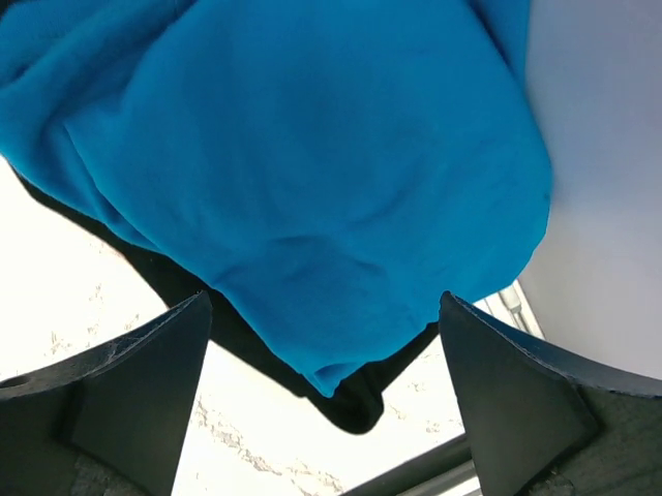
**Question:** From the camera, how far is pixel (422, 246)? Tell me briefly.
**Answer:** About 0.201m from the camera.

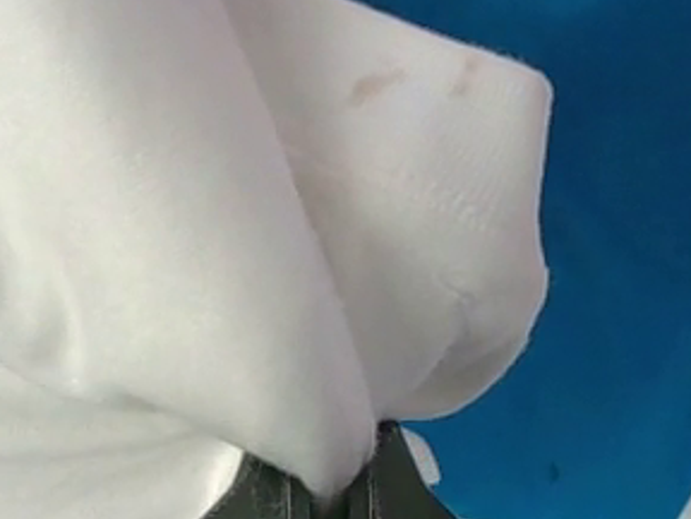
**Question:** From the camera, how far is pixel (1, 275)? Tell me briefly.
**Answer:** About 0.117m from the camera.

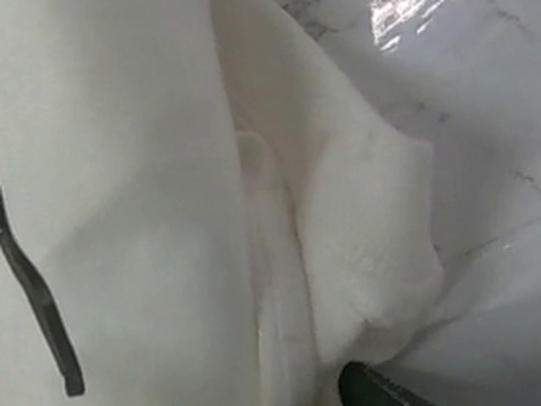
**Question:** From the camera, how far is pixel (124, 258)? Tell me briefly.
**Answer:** About 0.133m from the camera.

